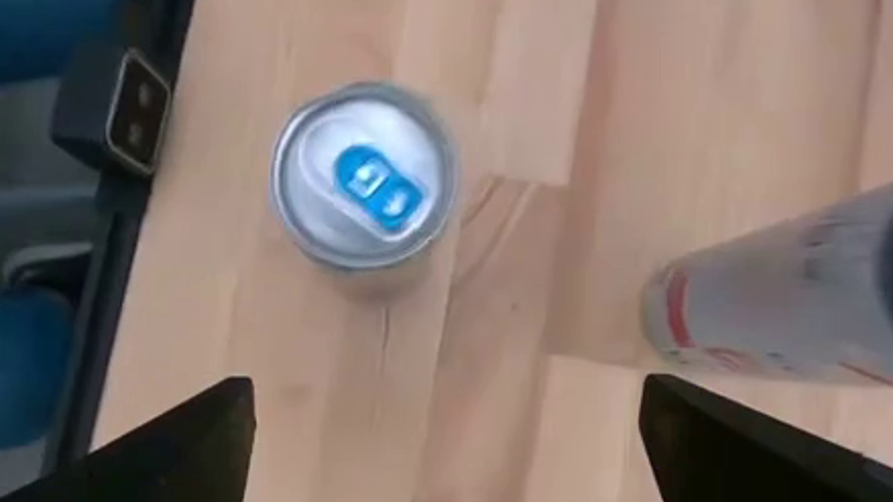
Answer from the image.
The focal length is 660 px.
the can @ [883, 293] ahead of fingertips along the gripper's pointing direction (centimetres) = 5
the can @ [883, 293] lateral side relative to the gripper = right
